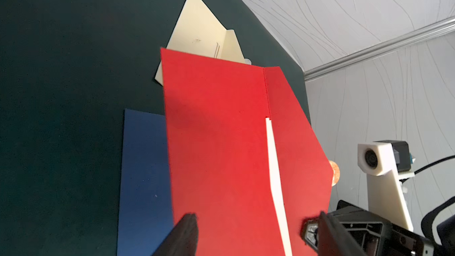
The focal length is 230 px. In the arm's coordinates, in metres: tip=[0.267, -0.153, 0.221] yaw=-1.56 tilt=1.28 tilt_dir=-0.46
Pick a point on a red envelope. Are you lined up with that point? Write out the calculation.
Red envelope: pixel (227, 149)
Going straight down, the gripper lands at: (57, 237)
Offset right in the image ≈ 0.031 m
Offset up in the image ≈ 0.051 m
Image right, in the arm's axes = (cos(yaw), sin(yaw)) = (cos(-1.56), sin(-1.56)) = (0.011, -1.000)
Image up, in the arm's axes = (-sin(yaw), cos(yaw)) = (1.000, 0.011)
Move = offset right × image right + offset up × image up = 0.031 × (0.011, -1.000) + 0.051 × (1.000, 0.011) = (0.051, -0.030) m
Goal = tip + move = (0.267, -0.153) + (0.051, -0.030) = (0.318, -0.183) m
Distance to move = √(0.051² + (-0.030)²) = 0.059 m
Lined up (within 0.02 m)? 0.059 ≥ 0.02, so no
